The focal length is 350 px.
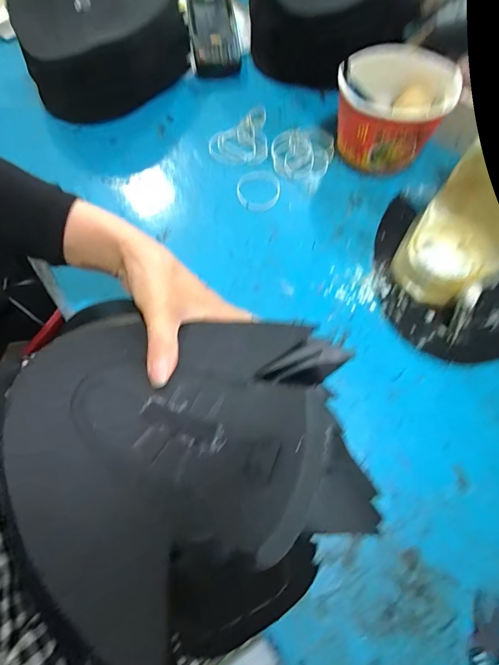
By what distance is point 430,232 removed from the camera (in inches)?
14.04

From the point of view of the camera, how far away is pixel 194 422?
20.2 centimetres

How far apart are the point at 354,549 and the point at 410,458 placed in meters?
0.089

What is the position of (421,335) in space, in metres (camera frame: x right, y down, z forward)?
(0.168, 0.003, 0.341)

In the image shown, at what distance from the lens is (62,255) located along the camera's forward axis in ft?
0.897

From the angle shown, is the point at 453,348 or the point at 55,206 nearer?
the point at 55,206

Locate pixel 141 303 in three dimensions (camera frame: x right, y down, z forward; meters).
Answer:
(-0.076, -0.020, 0.247)

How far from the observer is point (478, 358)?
0.335 m

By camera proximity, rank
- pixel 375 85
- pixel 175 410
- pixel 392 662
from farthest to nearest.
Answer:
pixel 375 85
pixel 392 662
pixel 175 410

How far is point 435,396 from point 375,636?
194 mm

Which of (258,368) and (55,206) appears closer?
(258,368)

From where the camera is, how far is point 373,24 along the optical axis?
1.529 feet

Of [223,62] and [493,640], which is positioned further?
[223,62]

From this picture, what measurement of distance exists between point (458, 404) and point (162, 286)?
0.282 meters

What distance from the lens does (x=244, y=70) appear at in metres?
0.519

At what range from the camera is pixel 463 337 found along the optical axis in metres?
0.344

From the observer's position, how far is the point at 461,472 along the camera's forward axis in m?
0.298

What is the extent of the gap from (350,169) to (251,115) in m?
0.155

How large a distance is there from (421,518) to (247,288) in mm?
258

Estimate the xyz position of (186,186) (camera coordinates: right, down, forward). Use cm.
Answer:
(-7.7, -17.8, 42.7)

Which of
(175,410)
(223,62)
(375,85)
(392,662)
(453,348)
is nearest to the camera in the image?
(175,410)

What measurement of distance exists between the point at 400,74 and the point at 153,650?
1.753ft

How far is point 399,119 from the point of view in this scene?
35.8cm
